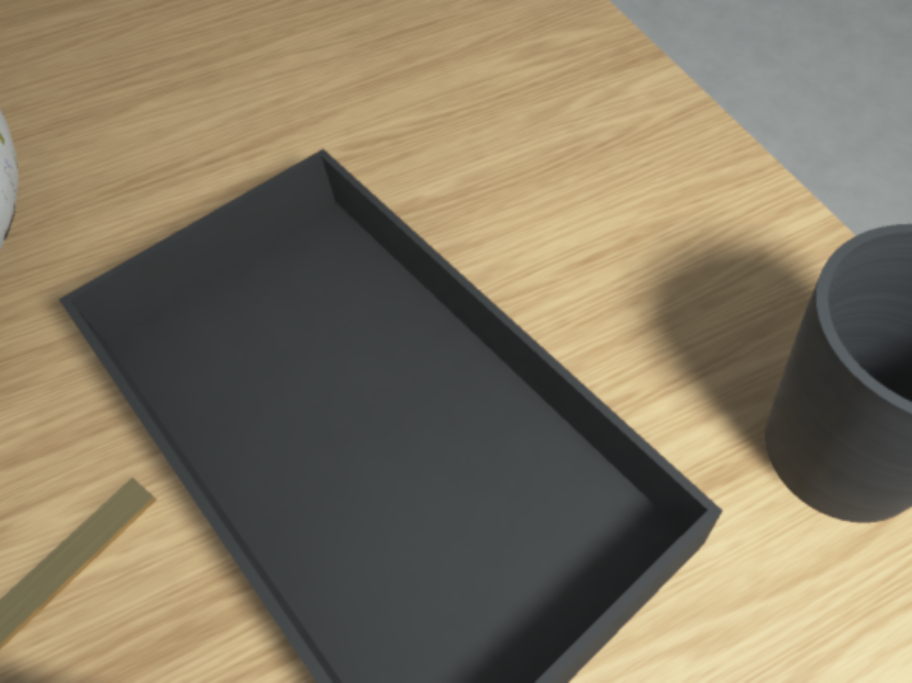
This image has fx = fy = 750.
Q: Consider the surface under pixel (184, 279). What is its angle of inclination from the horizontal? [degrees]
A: 90
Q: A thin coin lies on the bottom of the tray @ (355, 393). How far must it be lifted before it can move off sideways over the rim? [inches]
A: 1.5
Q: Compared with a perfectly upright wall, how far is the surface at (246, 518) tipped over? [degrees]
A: 90
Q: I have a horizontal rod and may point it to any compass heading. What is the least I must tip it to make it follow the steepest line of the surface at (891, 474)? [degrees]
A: 86
